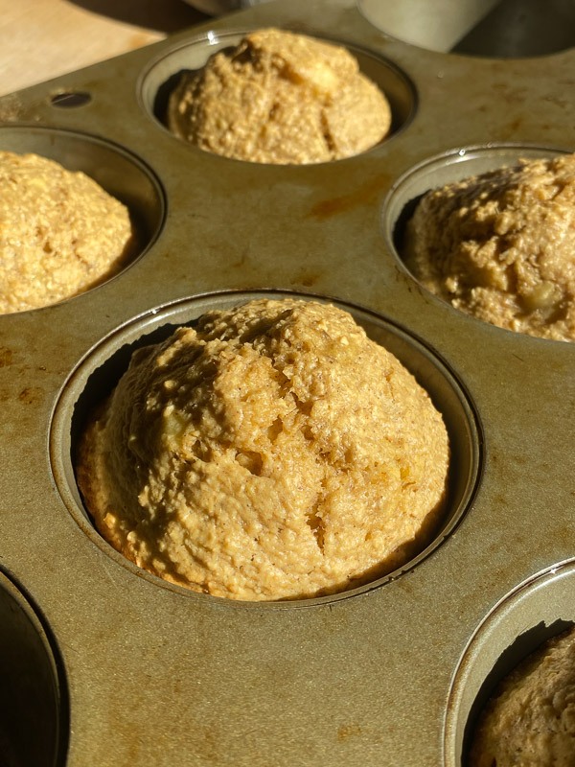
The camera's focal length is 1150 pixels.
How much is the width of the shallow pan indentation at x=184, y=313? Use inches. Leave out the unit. 3.0
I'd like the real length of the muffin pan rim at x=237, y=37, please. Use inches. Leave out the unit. 2.7
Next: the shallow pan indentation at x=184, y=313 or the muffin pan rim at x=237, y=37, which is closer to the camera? shallow pan indentation
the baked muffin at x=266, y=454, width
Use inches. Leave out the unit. 2.4
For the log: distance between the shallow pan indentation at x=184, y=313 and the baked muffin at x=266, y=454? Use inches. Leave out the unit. 1.8
